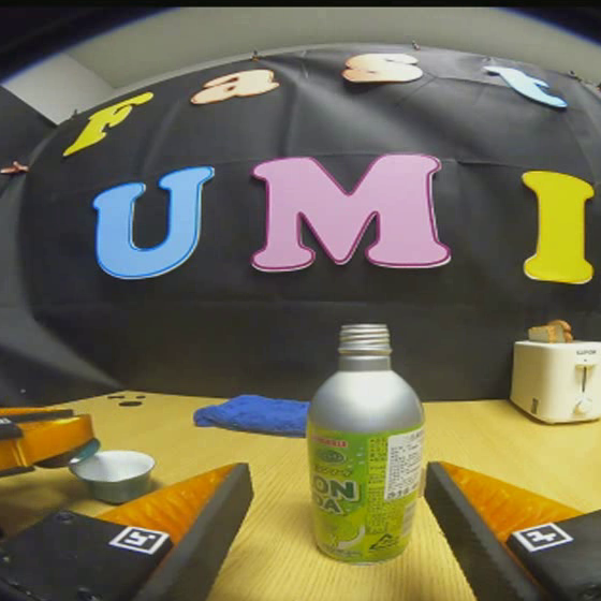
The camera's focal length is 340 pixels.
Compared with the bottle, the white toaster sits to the right in the photo.
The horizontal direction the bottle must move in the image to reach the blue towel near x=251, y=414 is left.
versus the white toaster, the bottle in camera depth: closer
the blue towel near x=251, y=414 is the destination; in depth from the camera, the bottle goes farther
